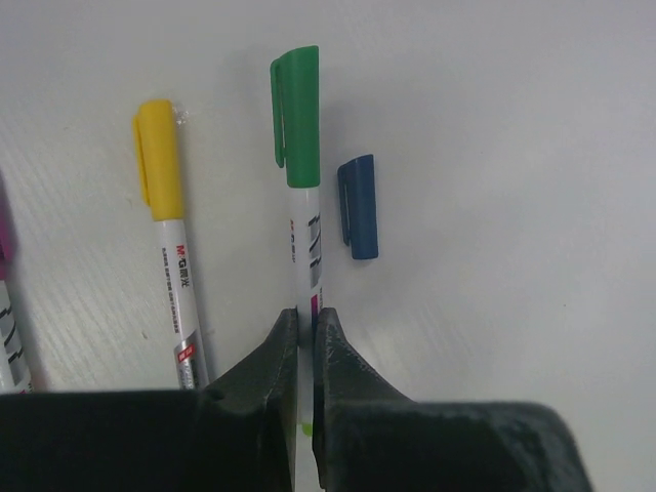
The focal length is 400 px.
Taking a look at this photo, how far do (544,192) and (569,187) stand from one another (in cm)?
1.5

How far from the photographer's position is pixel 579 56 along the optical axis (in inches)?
7.69

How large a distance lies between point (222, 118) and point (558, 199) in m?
0.16

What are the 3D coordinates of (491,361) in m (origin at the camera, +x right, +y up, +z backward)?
(0.075, -0.053, -0.188)

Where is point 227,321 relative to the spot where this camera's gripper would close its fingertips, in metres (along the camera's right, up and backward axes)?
(-0.033, -0.003, -0.006)

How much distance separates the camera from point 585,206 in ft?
0.66

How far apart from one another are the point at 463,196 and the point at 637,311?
123mm

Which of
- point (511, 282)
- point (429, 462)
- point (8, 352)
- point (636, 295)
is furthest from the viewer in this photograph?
point (636, 295)

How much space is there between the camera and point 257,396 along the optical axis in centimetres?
7.4

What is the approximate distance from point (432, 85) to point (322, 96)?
0.05 metres

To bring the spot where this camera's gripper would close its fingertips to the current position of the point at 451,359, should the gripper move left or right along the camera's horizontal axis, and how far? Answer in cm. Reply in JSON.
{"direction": "right", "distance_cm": 6.2}

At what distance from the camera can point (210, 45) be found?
0.15m

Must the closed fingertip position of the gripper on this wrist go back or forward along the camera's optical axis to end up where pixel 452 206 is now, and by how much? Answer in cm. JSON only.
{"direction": "forward", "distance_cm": 3.1}

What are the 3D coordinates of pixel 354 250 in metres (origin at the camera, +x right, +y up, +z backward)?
(0.008, 0.000, -0.161)

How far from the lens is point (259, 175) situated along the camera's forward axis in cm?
15.5

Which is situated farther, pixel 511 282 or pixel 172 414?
pixel 511 282

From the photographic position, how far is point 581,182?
19.9 centimetres

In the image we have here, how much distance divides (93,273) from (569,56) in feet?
0.76

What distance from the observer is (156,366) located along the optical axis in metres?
0.15

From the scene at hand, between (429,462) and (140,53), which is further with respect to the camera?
(140,53)

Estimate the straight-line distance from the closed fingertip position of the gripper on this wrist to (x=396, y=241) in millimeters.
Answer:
51

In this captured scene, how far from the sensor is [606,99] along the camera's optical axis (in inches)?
7.91

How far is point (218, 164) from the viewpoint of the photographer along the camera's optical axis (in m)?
0.15

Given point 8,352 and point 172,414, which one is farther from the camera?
point 8,352

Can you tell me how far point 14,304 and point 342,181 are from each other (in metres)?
0.12

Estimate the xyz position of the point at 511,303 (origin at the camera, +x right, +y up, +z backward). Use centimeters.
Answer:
(8.5, -2.6, -19.0)

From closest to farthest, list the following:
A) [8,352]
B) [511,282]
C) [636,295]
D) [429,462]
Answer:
[429,462], [8,352], [511,282], [636,295]
